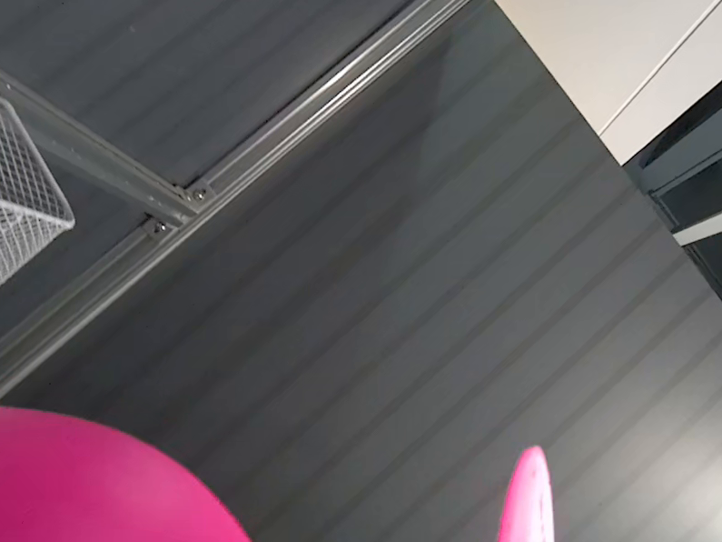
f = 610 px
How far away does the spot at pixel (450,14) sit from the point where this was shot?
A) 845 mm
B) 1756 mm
A)
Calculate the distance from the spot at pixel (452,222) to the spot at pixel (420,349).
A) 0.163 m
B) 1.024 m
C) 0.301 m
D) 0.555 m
A)
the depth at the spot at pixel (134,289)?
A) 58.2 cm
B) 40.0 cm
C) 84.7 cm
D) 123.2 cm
C)
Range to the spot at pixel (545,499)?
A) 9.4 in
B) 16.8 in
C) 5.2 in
C)
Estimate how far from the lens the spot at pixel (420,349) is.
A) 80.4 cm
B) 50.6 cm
A)
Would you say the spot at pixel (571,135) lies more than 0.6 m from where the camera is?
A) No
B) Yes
B)
